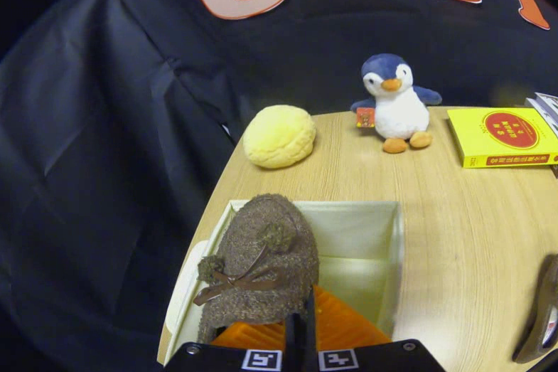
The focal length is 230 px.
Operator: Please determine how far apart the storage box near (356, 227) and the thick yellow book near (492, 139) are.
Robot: 0.371 meters
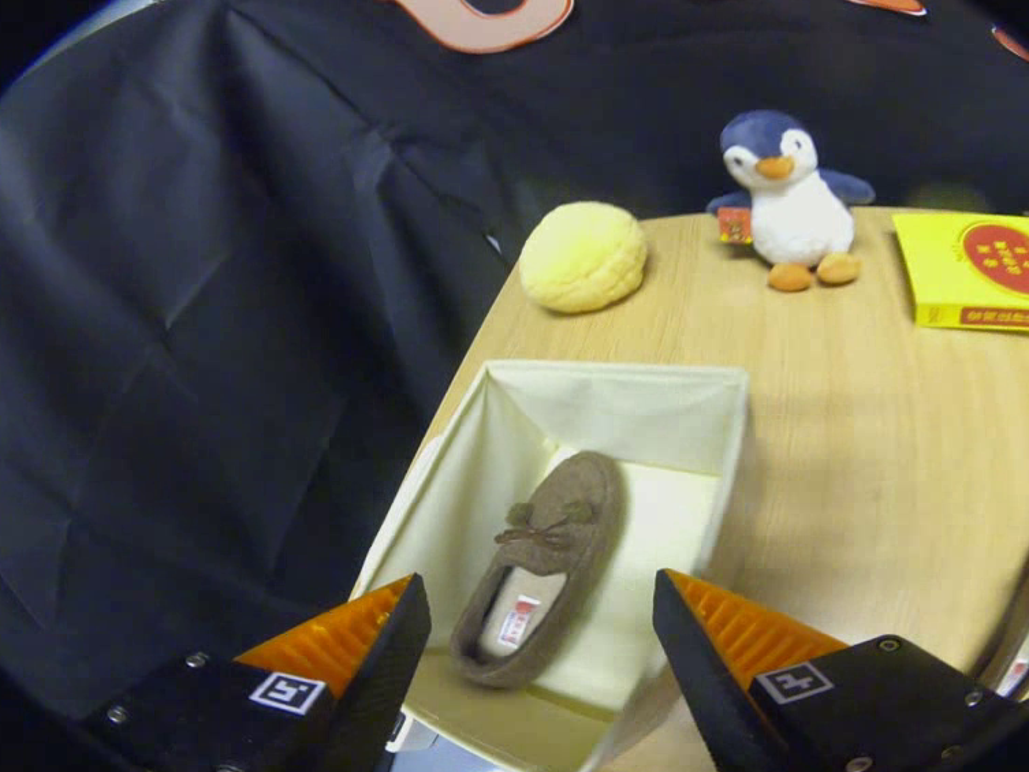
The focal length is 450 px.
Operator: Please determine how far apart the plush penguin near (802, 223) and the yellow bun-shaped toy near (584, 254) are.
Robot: 0.246 meters
